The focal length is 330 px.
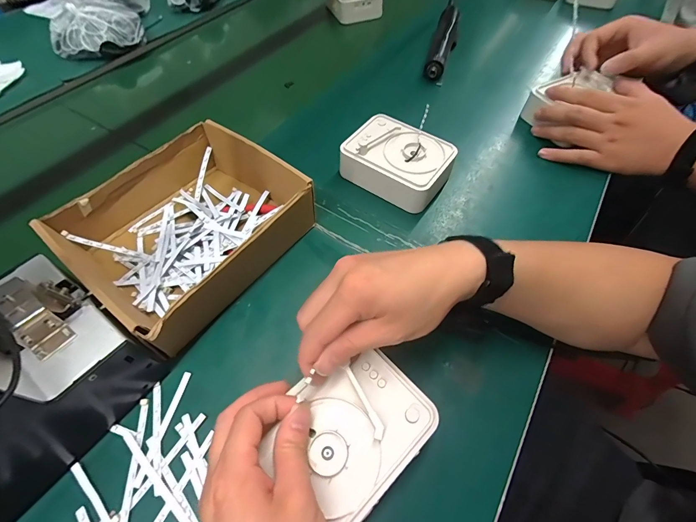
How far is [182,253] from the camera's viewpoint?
0.370m

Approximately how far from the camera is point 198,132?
0.405 meters

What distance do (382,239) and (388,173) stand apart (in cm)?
7.9

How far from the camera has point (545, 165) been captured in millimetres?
473

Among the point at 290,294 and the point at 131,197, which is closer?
the point at 290,294

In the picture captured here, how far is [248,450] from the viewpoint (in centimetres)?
20.8

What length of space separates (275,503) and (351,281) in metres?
0.135

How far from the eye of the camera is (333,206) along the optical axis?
42.1 cm

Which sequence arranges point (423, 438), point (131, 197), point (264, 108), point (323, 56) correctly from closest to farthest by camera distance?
point (423, 438) → point (131, 197) → point (323, 56) → point (264, 108)

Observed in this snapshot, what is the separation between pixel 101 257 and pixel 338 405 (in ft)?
1.004

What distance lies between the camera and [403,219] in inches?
16.26

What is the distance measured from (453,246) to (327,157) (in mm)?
1082

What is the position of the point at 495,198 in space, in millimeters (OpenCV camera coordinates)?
(197, -84, 447)

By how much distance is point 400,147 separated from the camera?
41.7 cm

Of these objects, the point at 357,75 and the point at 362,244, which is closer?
the point at 362,244

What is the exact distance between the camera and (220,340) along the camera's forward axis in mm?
327

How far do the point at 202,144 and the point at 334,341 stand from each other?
319 mm

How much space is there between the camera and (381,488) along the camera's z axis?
0.764 feet

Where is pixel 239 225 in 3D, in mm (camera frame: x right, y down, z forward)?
(-128, -42, 393)

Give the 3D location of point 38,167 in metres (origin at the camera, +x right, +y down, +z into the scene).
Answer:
(-0.466, -0.140, 0.505)

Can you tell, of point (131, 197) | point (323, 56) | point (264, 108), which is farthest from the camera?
point (264, 108)
